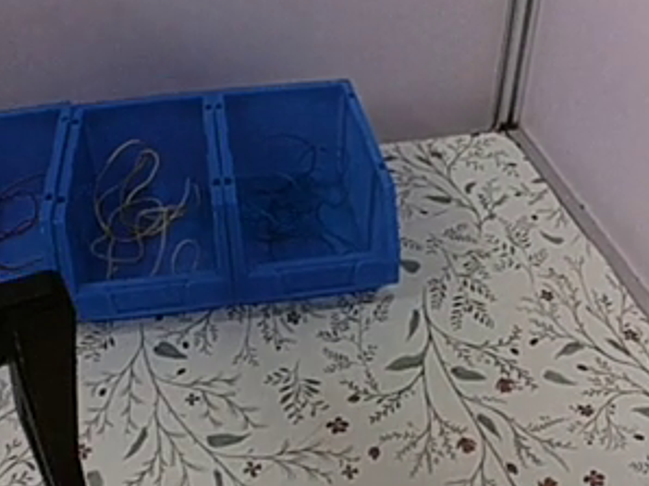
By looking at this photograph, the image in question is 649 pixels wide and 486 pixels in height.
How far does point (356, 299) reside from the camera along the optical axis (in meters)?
0.705

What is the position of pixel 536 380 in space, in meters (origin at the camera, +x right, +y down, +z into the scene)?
(0.185, 0.122, 0.626)

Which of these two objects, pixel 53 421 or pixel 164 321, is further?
pixel 164 321

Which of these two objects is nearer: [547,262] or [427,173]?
[547,262]

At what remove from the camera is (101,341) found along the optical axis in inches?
26.03

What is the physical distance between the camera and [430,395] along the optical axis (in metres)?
0.617

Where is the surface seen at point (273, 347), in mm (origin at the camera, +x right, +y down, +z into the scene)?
(-46, 93, 657)

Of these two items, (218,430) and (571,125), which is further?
(571,125)

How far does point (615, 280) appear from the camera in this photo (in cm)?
72.5

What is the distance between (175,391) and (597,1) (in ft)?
1.919

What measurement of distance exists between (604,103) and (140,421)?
0.572 metres

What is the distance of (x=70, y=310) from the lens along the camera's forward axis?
8.37 inches

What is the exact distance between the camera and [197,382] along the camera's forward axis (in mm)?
627

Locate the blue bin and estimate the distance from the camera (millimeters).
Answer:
[221,280], 647 millimeters

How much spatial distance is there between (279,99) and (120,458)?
1.366 ft

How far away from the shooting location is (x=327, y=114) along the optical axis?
815mm

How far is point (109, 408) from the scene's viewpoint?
602 millimetres

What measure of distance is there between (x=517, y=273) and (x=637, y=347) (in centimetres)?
14.4
